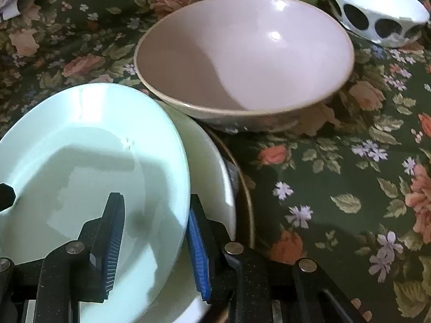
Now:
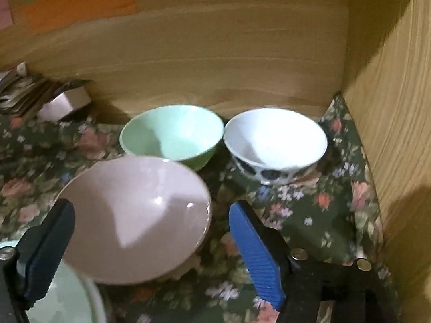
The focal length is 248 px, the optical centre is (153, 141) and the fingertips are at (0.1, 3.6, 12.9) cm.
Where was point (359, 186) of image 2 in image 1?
out of view
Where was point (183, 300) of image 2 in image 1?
[329, 160]
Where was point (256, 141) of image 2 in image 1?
out of view
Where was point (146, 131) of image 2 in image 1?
out of view
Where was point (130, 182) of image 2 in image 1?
[229, 26]
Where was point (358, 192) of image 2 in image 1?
out of view
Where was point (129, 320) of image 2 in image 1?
[261, 193]
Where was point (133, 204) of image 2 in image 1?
[237, 49]
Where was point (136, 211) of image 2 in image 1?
[242, 56]
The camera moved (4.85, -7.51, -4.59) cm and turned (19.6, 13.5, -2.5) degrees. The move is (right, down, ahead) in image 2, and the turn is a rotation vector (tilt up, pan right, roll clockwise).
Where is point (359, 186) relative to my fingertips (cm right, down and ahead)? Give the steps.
In image 1: out of view, so can't triangulate
Depth by eye: about 19.3 cm
Right of the camera: about 22.2 cm
Down from the camera: about 4.8 cm
From the fingertips = (right, down, depth) - fingertips = (22.2, 4.8, 19.3) - (0.1, 3.6, 12.9) = (22.1, 1.2, 6.4) cm
Is that point where the fingertips would close? no
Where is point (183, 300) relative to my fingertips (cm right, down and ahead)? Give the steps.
In image 1: (329, 160)
Lens distortion: too large to triangulate
Depth by eye: about 17.6 cm
Right of the camera: about 2.6 cm
Down from the camera: about 13.4 cm
From the fingertips = (right, down, depth) - fingertips = (2.6, 13.4, 17.6) - (0.1, 3.6, 12.9) = (2.5, 9.8, 4.7) cm
Is that point where the fingertips would close? no
